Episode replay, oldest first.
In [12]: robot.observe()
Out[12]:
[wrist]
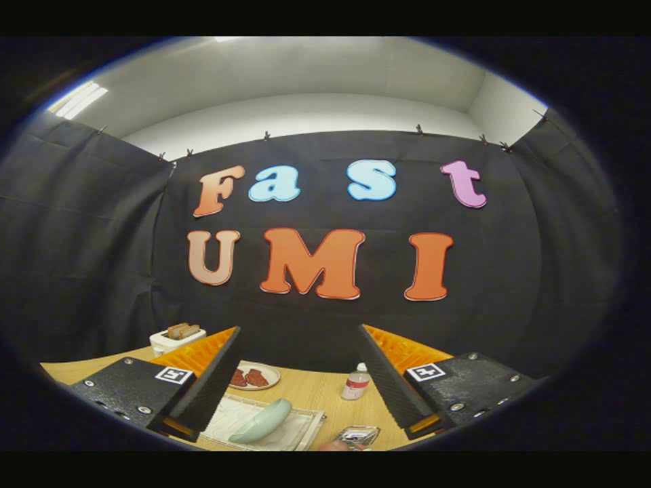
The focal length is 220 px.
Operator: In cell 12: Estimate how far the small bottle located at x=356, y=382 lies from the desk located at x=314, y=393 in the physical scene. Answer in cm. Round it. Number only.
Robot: 15
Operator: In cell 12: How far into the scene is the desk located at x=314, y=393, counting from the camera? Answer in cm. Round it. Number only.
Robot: 55
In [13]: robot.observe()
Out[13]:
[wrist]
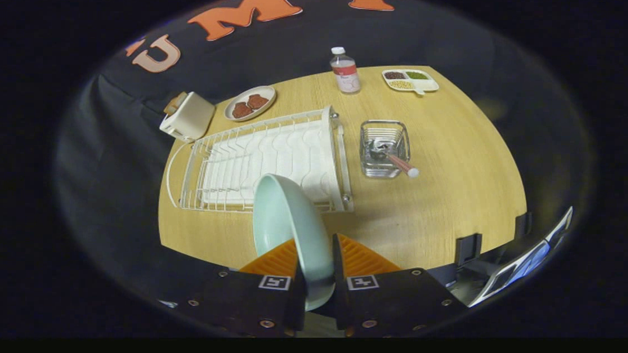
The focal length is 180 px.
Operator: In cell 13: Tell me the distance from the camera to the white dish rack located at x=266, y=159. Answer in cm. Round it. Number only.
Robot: 45
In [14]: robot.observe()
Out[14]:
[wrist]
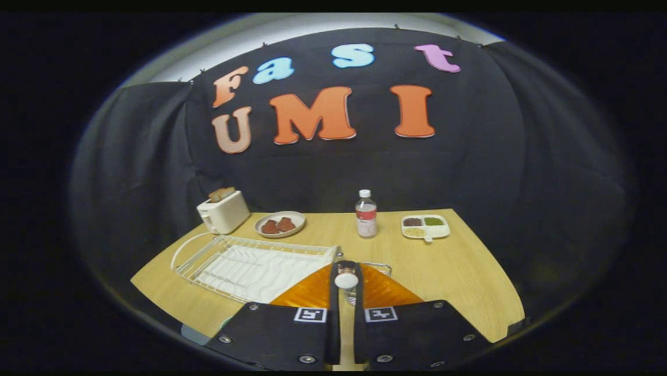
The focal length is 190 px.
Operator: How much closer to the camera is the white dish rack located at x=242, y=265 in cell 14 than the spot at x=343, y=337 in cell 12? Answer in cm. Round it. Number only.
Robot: 21
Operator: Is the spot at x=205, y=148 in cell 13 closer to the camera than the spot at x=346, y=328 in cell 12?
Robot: yes
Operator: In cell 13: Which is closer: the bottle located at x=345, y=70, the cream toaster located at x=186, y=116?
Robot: bottle
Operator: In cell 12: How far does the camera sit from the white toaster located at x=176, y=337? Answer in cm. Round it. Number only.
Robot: 58
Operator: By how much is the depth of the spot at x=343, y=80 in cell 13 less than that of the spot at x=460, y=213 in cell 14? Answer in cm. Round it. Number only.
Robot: 30
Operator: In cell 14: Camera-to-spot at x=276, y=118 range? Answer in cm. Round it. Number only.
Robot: 74
